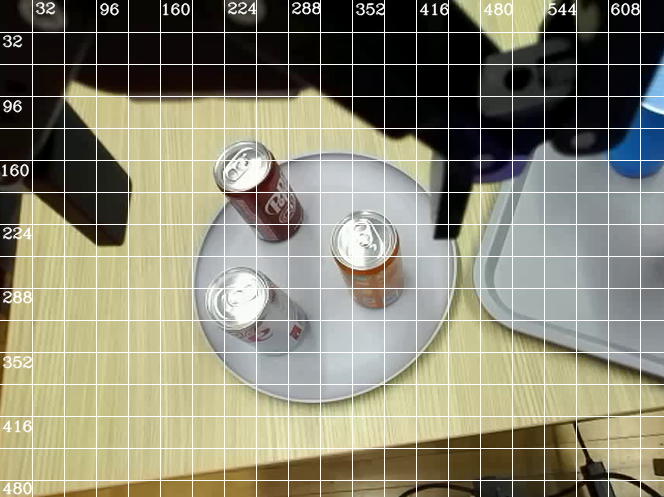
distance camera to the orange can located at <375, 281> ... 47.6 cm
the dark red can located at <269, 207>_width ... 5.3 cm
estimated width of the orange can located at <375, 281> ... 5.2 cm
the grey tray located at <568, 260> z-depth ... 54.0 cm
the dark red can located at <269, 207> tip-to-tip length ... 11.0 cm
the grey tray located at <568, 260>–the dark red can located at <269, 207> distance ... 28.7 cm
